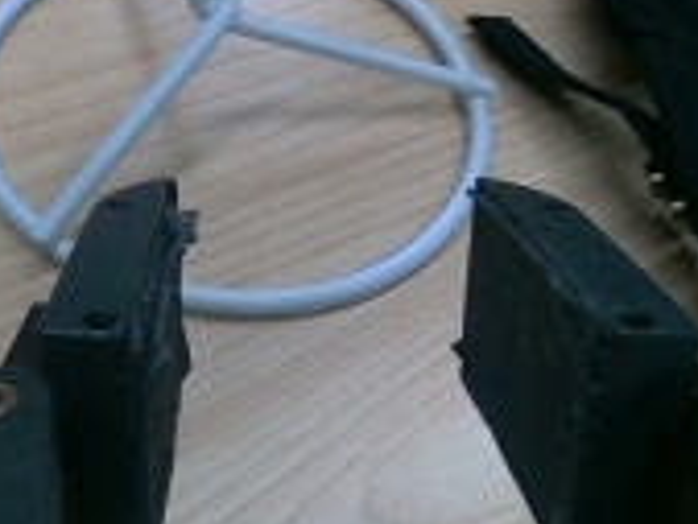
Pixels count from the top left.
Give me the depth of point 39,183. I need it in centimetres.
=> About 20.6 centimeters
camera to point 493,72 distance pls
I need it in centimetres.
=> About 25.9 centimeters
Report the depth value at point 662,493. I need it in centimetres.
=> About 8.1 centimeters
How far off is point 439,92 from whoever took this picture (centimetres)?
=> About 25.0 centimeters
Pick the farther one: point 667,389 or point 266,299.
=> Point 266,299
